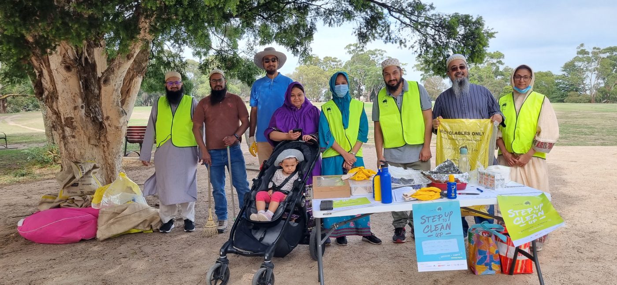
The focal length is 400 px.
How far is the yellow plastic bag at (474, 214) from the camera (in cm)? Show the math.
Edge pixels: (460, 211), (493, 211)
True size ≈ 30.0 cm
Size in the image = 493 - 460 = 33 px
Depth = focal length × true size / size in the image = 400 × 30.0 / 33 = 363.6 cm
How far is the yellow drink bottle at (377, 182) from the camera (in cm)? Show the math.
Edge pixels: (379, 168), (379, 201)
True size ≈ 25.2 cm
Size in the image = 201 - 168 = 33 px
Depth = focal length × true size / size in the image = 400 × 25.2 / 33 = 305.5 cm
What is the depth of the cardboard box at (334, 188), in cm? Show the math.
Edge pixels: (312, 188), (350, 186)
True size ≈ 31.2 cm
Size in the image = √((350 - 312)² + (188 - 186)²) = 38 px
Depth = focal length × true size / size in the image = 400 × 31.2 / 38 = 328.4 cm
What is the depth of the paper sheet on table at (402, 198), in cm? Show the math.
Edge pixels: (392, 191), (415, 189)
True size ≈ 19.0 cm
Size in the image = √((415 - 392)² + (191 - 189)²) = 23 px
Depth = focal length × true size / size in the image = 400 × 19.0 / 23 = 330.4 cm
